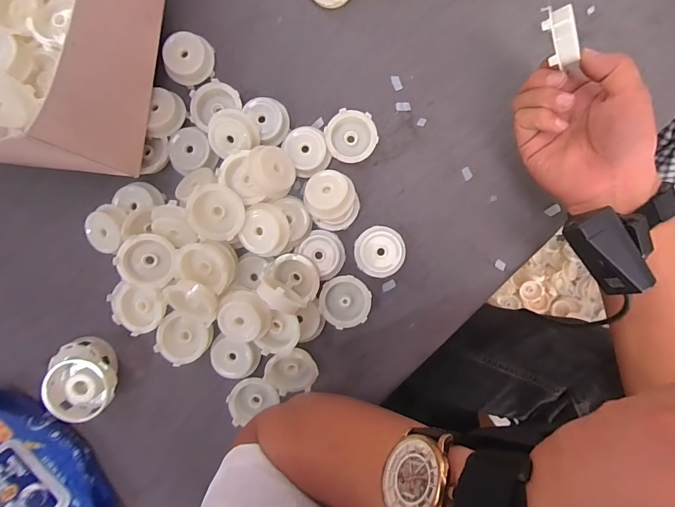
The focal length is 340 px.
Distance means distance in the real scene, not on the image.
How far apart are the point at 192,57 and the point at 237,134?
4.05 inches

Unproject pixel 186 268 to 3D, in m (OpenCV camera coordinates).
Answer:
(-0.150, 0.015, 0.339)

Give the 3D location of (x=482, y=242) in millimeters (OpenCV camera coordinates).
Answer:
(160, -12, 376)

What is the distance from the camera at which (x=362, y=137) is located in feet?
1.212

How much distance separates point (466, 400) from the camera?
42.7 cm

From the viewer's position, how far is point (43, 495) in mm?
354

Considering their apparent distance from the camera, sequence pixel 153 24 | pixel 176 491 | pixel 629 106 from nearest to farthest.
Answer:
pixel 629 106 < pixel 153 24 < pixel 176 491

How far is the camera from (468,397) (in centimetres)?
42.6

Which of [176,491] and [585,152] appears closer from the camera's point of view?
[585,152]

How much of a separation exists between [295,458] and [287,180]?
0.807 feet

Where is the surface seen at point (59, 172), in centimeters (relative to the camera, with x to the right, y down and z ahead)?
(-30.5, -8.9, 37.4)

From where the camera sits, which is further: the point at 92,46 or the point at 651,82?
the point at 651,82

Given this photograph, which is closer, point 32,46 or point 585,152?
point 585,152

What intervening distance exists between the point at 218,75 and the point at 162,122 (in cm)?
7.9

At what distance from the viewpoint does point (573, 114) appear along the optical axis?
1.020 feet

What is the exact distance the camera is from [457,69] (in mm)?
374

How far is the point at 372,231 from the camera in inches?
14.27

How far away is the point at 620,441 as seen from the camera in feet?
0.432

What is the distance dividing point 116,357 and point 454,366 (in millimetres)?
399

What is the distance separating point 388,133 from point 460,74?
0.101 metres

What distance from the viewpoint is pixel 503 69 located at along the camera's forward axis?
1.216ft

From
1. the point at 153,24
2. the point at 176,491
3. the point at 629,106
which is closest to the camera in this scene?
the point at 629,106

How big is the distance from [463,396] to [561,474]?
1.022ft
